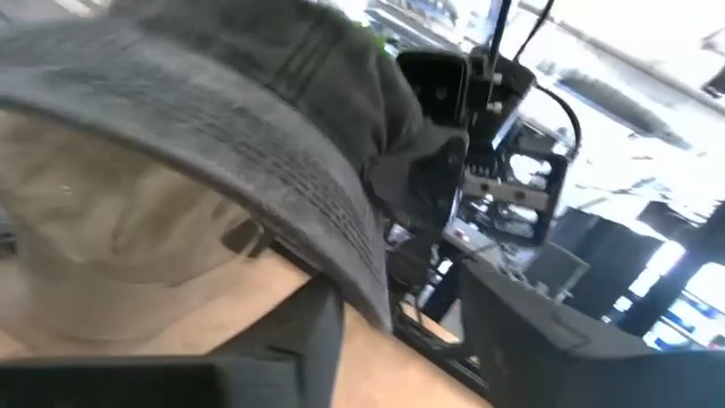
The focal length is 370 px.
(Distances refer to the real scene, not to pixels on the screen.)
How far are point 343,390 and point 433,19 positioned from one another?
4.733m

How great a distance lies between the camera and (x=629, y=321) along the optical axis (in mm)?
573

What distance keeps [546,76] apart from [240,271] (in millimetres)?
4611

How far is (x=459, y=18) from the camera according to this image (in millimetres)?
4291

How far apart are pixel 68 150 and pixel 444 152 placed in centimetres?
30.6

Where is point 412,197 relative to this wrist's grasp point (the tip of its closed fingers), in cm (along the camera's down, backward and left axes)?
(-2.5, -9.4, -1.6)

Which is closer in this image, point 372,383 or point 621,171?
point 372,383

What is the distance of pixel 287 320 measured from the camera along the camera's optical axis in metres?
0.070

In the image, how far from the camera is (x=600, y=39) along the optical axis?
3924 millimetres

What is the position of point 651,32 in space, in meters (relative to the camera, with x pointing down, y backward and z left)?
(-1.759, -3.628, -2.864)

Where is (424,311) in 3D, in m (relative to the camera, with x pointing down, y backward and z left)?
(0.282, -1.004, -0.161)

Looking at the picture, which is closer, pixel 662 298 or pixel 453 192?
pixel 453 192

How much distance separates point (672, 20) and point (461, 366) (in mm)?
4455

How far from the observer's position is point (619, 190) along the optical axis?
12.881 ft

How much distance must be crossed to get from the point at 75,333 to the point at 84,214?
0.405ft

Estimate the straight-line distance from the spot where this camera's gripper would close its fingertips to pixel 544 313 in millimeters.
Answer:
46

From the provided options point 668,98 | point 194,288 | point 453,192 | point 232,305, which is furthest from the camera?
point 668,98

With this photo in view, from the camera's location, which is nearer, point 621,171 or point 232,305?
point 232,305

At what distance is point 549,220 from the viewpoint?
0.209 m

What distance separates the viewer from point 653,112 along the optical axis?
3.907 m

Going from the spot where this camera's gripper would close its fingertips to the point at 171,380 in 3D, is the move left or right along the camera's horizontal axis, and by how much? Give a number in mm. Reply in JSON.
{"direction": "left", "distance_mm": 29}

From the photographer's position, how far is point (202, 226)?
0.362 meters

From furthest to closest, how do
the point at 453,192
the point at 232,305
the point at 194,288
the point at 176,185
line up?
the point at 232,305
the point at 194,288
the point at 176,185
the point at 453,192

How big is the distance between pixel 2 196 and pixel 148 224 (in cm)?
9.5

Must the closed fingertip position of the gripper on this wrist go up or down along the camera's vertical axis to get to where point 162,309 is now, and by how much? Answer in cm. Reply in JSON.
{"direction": "down", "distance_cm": 8.7}

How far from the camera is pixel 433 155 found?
0.205m

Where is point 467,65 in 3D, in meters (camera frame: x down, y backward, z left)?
(-0.091, -0.233, -0.065)
